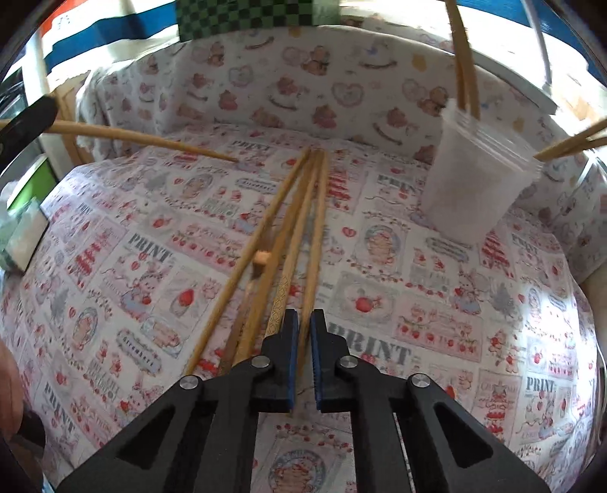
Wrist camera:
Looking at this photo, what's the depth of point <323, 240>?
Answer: 16.8 centimetres
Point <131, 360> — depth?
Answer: 10.7 centimetres
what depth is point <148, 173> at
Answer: 21.9 centimetres
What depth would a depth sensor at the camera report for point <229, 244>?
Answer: 16.3 centimetres
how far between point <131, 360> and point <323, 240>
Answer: 15.8 centimetres
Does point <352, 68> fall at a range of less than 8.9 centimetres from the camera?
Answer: Nope
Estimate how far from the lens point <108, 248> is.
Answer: 15.5 centimetres
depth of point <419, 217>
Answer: 18.9 centimetres
